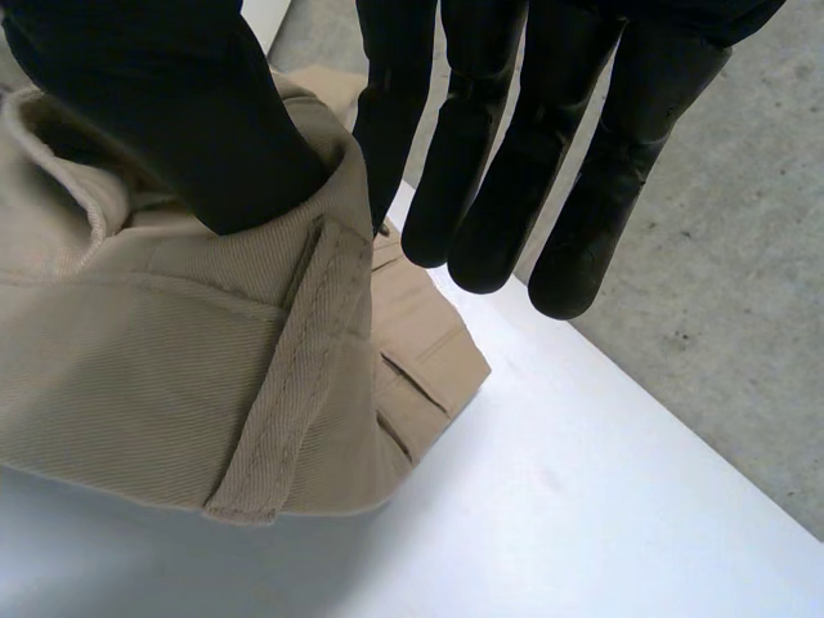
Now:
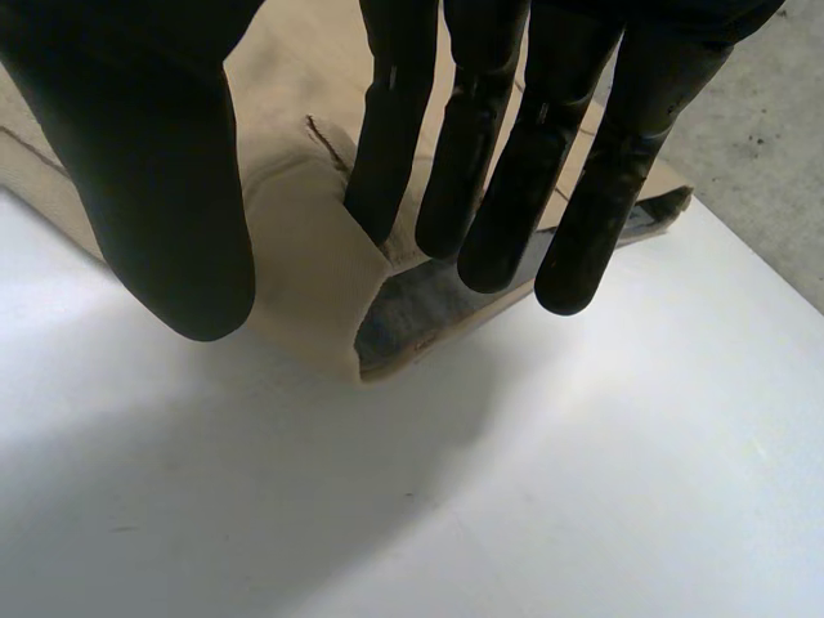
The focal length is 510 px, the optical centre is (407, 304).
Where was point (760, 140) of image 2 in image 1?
[685, 336]
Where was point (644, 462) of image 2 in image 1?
out of view
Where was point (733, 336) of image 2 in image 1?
[710, 548]
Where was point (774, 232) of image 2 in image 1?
[709, 416]
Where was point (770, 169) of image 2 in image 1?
[697, 361]
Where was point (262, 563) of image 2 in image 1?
out of view
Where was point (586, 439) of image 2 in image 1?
out of view
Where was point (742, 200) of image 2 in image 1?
[677, 386]
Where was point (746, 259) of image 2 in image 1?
[692, 445]
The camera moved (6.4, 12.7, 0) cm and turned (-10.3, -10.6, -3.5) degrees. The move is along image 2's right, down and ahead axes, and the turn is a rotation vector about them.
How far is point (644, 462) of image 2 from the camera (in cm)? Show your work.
Same point in image 1: out of view, so can't triangulate
Depth by eye ≈ 29.9 cm
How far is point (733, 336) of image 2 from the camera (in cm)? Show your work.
Same point in image 1: (710, 548)
Lens distortion: small
With the camera's turn undone = (710, 548) rotated by (10.3, 10.6, 3.5) degrees = (810, 489)
Parallax in y = 489 - 336 = 153 px
Pixels from centre = 489 - 304 = 185 px
Depth = (focal length × move down - pixels from centre × move ahead) / parallax = (510 × 12.7 - 185 × 0) / 153 = (6477 - 0) / 153 = 6477 / 153 = 42.3 cm
